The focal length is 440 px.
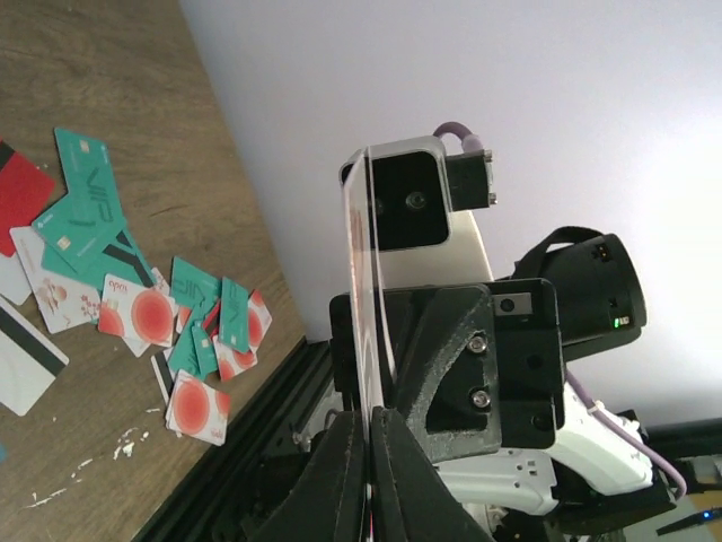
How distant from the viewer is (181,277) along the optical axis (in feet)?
1.62

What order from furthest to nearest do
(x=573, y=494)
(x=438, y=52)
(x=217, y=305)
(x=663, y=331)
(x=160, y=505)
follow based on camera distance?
(x=663, y=331) > (x=438, y=52) > (x=217, y=305) > (x=573, y=494) > (x=160, y=505)

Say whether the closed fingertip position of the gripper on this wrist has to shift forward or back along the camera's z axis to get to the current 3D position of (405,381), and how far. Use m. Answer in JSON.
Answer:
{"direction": "forward", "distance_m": 0.036}

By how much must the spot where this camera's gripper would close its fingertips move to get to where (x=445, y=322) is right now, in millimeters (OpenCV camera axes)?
(27, -18, 61)

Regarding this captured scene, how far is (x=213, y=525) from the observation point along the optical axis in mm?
433

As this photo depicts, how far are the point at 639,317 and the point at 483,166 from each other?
0.13 m

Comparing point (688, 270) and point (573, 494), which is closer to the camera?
point (573, 494)

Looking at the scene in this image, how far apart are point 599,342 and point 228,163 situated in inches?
21.99

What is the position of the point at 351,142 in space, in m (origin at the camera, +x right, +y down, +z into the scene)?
(-0.022, -0.208, 0.698)

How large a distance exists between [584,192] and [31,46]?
0.68 meters

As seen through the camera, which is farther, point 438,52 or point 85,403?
point 438,52

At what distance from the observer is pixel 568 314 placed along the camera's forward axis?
0.24 metres

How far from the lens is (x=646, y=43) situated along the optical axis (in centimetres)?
57.4

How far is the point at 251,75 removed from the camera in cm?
70.2

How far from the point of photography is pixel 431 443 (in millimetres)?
135

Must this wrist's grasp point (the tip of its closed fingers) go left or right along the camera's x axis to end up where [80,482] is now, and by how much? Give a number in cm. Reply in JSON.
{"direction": "left", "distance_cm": 21.9}

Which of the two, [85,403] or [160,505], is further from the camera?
[160,505]

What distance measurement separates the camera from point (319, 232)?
75.0 centimetres

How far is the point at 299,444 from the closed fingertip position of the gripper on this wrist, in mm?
573

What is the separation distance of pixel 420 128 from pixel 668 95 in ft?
1.09

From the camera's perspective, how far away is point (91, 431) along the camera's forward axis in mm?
353

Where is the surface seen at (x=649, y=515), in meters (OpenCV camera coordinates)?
(0.256, 0.217, 0.394)

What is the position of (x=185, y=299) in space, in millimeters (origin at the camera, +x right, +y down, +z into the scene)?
(-201, 28, 493)

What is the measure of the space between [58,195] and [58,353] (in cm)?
13.7

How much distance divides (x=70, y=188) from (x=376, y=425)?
41.8 cm

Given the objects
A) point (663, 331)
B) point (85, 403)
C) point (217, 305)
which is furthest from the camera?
point (663, 331)

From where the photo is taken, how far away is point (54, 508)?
31.3 centimetres
